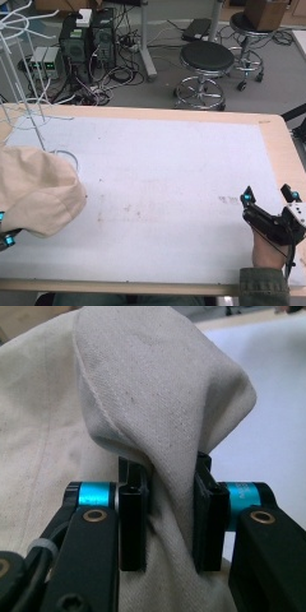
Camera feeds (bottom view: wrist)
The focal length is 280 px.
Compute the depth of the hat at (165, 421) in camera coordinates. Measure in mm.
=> approx. 91 millimetres
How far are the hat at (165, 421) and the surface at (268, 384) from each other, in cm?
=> approx. 41.1 centimetres
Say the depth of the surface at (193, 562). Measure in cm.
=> approx. 8.9 centimetres
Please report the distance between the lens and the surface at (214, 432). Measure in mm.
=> approx. 126 millimetres
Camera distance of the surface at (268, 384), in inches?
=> approx. 17.6 inches
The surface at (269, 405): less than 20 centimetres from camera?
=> no
